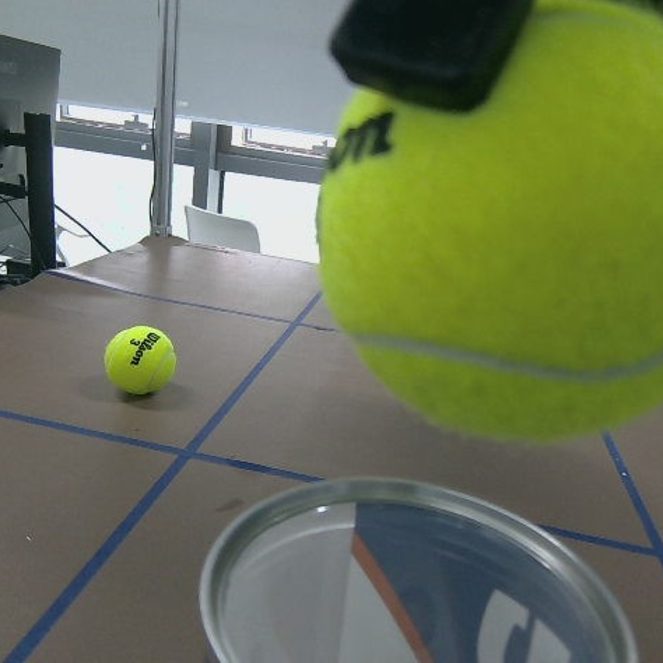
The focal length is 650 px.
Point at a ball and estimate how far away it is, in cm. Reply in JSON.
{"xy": [539, 253], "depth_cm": 9.0}
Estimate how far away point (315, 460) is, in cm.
58.4
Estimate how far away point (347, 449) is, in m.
0.61
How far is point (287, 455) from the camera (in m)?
0.58
